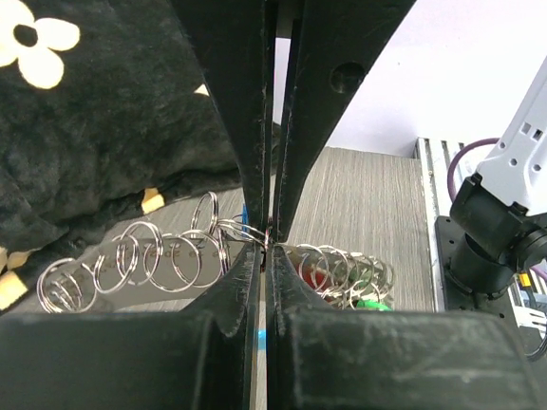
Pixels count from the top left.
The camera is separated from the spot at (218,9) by 7.7 cm.
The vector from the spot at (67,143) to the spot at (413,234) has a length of 43.8 cm.
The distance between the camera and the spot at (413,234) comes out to 50.5 cm.
